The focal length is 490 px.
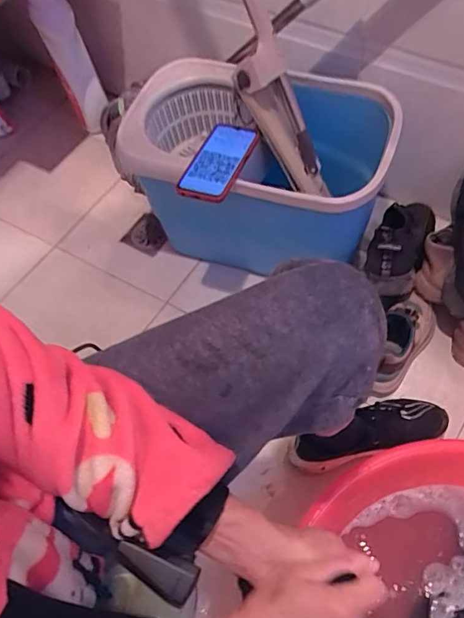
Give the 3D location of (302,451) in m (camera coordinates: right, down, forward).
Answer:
(0.111, 0.227, 0.740)

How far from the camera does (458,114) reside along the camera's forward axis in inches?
34.89

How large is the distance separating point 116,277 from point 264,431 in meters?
0.767

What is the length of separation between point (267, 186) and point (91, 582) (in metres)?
0.594

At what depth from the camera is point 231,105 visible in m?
1.006

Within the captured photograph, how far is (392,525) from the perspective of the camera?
66.3 centimetres

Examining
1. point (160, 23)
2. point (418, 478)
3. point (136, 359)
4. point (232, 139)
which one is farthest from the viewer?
point (160, 23)

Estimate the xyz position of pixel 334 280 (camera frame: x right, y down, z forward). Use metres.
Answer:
(0.079, -0.020, 0.376)

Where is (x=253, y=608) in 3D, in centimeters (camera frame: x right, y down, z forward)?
(1.5, 23.0, 34.2)

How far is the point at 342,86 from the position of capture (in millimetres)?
917

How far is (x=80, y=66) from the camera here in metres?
1.265

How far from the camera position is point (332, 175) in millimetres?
1045

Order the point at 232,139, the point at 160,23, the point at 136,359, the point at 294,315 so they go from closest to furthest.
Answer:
the point at 294,315, the point at 136,359, the point at 232,139, the point at 160,23

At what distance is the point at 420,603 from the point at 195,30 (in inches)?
45.28

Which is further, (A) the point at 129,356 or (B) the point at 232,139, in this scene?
(B) the point at 232,139

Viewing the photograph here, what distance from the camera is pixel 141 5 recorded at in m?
1.197

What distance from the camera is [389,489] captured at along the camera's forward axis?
2.196ft

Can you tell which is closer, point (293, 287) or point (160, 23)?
point (293, 287)

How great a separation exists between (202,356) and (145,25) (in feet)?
3.532

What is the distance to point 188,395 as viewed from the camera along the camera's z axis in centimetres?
38.9

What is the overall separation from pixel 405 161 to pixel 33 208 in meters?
0.866

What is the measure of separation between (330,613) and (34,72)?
152.2 centimetres

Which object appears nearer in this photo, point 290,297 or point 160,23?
point 290,297
